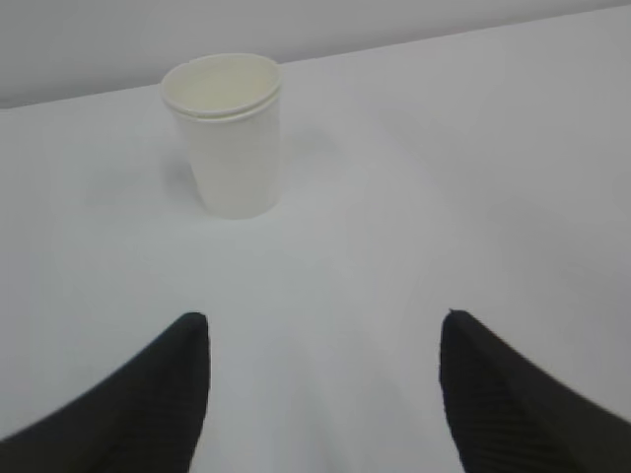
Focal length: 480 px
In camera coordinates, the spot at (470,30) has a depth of 57 centimeters.
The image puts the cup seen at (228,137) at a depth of 27 centimeters.
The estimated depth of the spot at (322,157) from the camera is 36 centimeters.
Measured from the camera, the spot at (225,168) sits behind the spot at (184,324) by 18 centimeters.
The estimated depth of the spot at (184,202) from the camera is 33 centimeters.
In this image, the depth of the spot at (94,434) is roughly 7 centimeters.
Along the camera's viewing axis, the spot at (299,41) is 51 centimeters out.
